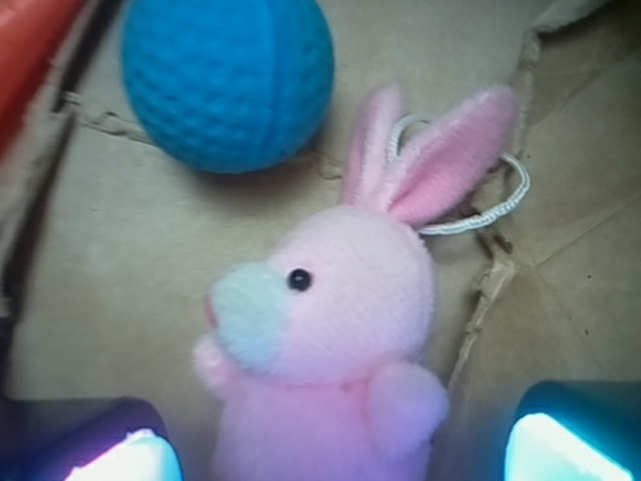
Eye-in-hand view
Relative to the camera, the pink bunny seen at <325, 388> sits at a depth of 7.0 cm.
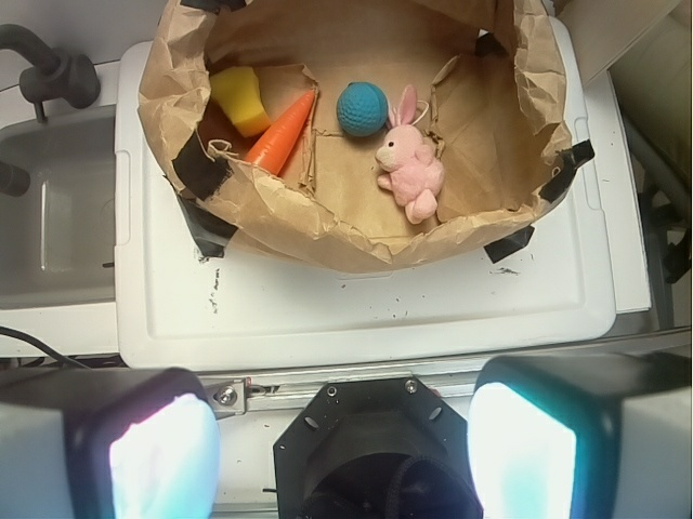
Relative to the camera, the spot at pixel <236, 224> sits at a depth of 18.9 cm.
